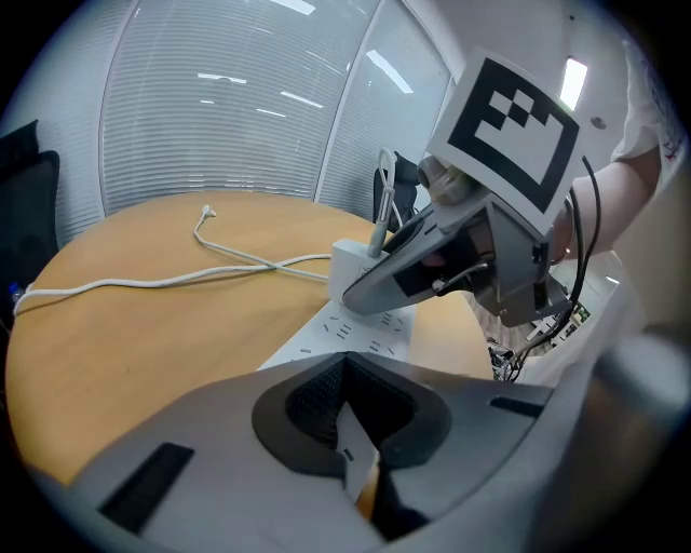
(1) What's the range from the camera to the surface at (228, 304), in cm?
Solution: 13.9 centimeters
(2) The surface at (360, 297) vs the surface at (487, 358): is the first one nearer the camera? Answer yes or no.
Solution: Yes
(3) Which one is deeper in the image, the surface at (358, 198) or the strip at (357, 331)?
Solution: The surface at (358, 198)
